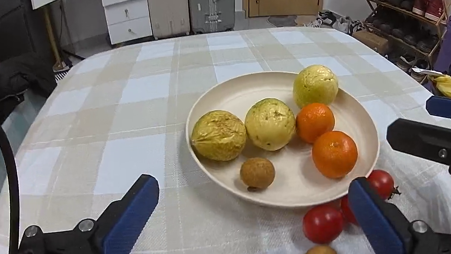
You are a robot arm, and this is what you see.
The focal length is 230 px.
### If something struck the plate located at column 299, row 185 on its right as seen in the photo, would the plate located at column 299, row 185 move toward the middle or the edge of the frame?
the middle

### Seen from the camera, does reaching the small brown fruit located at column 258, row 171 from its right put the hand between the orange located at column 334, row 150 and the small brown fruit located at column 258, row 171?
yes

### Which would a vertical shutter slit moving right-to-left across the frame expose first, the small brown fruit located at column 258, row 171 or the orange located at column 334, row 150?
the orange

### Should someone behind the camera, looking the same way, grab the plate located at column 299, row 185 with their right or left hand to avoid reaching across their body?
right

